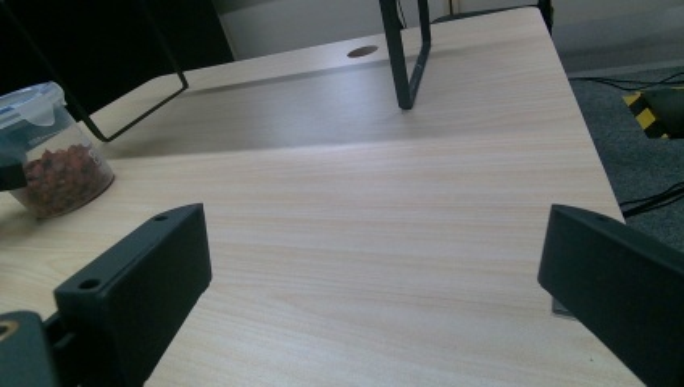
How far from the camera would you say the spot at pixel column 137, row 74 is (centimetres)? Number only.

197.9

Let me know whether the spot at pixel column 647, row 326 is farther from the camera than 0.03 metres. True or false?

True.

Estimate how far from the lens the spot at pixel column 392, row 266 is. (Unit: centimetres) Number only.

24.3

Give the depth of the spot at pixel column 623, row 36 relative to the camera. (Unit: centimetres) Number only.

200.1

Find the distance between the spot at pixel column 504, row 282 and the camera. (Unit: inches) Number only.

8.3

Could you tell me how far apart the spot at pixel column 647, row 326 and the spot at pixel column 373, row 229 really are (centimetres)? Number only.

21.3

